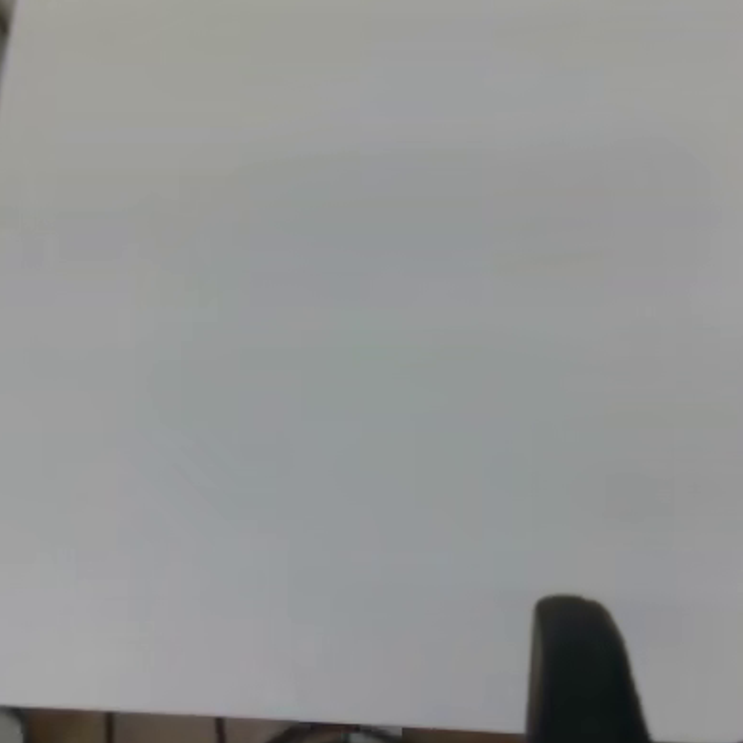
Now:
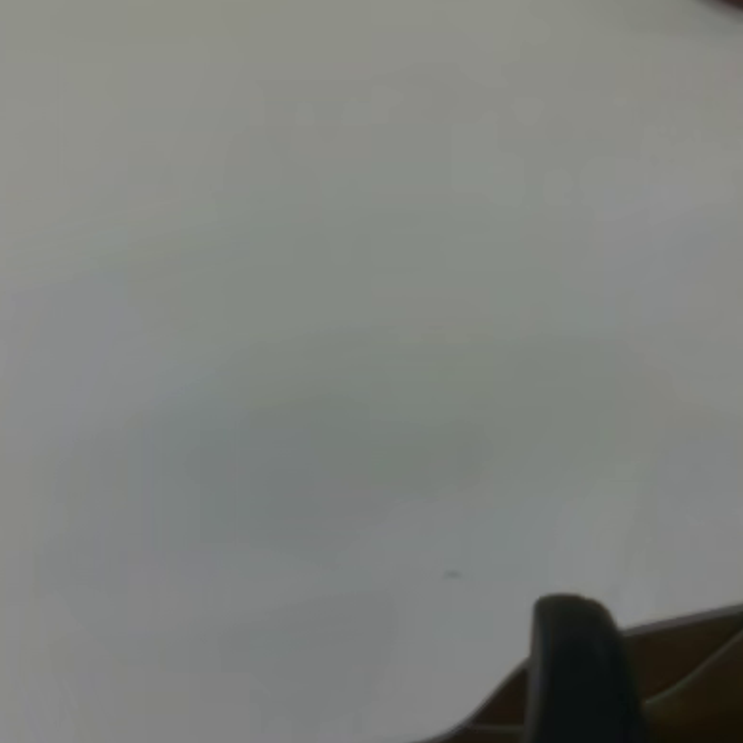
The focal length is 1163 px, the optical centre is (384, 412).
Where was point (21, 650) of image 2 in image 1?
[395, 576]
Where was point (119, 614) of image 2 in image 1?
[478, 566]
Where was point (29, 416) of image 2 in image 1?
[429, 374]
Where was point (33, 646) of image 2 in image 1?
[405, 575]
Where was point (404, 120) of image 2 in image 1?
out of view
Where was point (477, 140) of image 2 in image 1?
out of view
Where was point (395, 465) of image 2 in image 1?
out of view
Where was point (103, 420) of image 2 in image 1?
[491, 391]
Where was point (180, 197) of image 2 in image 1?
[594, 192]
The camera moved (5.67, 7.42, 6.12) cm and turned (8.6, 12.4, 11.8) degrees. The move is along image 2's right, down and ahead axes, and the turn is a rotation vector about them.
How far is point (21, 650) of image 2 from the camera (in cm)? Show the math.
In image 1: (395, 576)
Lens distortion: small
With the camera's turn undone = (395, 576) rotated by (-8.6, -12.4, -11.8) degrees = (191, 784)
Disparity in x = 191 - 21 = 170 px
Pixels from centre = 191 - 384 = -193 px
Depth = (focal length × move right - pixels from centre × move ahead) / disparity = (1163 × 5.67 - (-193) × 6.12) / 170 = (6594.21 - (-1181.16)) / 170 = 7775.37 / 170 = 45.7 cm
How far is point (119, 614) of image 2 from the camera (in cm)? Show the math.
In image 1: (478, 566)
Lens distortion: small
With the camera's turn undone = (478, 566) rotated by (-8.6, -12.4, -11.8) degrees = (275, 752)
Disparity in x = 275 - 119 = 156 px
Pixels from centre = 275 - 384 = -109 px
Depth = (focal length × move right - pixels from centre × move ahead) / disparity = (1163 × 5.67 - (-109) × 6.12) / 156 = (6594.21 - (-667.08)) / 156 = 7261.29 / 156 = 46.5 cm
